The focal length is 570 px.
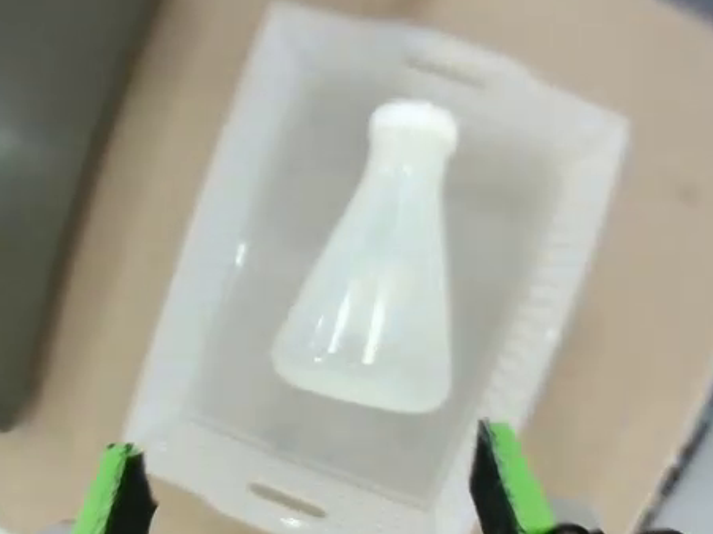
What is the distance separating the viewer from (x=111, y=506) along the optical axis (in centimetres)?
10.2

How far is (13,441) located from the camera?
0.399m

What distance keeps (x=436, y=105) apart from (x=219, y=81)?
15.2 centimetres

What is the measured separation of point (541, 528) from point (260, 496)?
0.918 feet

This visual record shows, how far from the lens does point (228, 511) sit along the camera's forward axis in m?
0.321

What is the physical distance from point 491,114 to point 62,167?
0.308m

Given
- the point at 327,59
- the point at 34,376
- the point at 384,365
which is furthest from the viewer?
the point at 34,376

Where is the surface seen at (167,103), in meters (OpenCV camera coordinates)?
(-0.134, -0.120, 0.389)

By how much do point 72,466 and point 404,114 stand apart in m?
0.360

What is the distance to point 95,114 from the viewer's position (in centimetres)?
38.7

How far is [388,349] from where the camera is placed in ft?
1.063

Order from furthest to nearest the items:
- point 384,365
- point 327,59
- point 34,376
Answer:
point 34,376, point 327,59, point 384,365

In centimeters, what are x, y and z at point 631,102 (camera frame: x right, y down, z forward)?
(19.6, -11.9, 36.6)

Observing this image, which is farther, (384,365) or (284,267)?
(284,267)

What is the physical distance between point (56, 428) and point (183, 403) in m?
0.124

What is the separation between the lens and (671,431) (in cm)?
36.7

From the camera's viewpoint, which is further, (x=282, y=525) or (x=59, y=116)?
(x=59, y=116)

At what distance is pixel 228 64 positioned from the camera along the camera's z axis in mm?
386

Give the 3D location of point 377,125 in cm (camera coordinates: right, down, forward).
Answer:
(1.4, -8.7, 34.8)

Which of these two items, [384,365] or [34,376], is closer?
[384,365]

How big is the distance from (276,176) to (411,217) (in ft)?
0.336

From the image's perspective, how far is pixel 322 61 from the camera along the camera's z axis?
0.364 meters

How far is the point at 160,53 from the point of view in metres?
0.389
